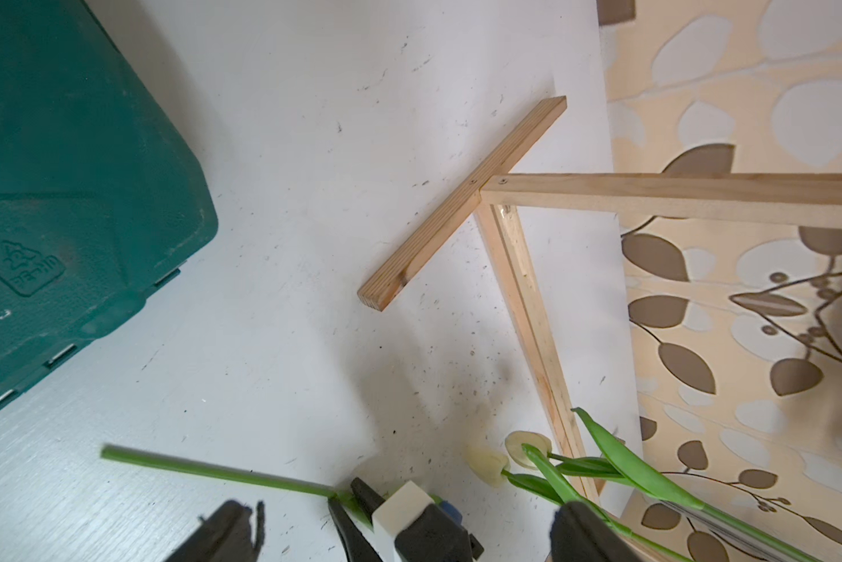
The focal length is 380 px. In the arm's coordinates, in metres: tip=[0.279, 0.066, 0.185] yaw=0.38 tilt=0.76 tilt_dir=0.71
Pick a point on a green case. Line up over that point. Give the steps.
Green case: at (35, 203)
Going straight down, the gripper lands at: (204, 338)
Gap right in the picture ~ -0.059 m
Gap up in the picture ~ 0.072 m
Picture right, in the arm's axes = (cos(yaw), sin(yaw)) = (cos(0.38), sin(0.38)) = (0.929, 0.371)
Picture up, in the arm's axes = (-sin(yaw), cos(yaw)) = (-0.371, 0.929)
Move = gap right * picture right + gap up * picture up = -0.059 * (0.929, 0.371) + 0.072 * (-0.371, 0.929) = (-0.082, 0.045) m
Target = tip + move = (0.279, 0.066) + (-0.082, 0.045) = (0.197, 0.111) m
Distance to move = sqrt((-0.082)**2 + 0.045**2) = 0.094 m
Lined up before moving (within 0.02 m)? 0.094 >= 0.02, so no
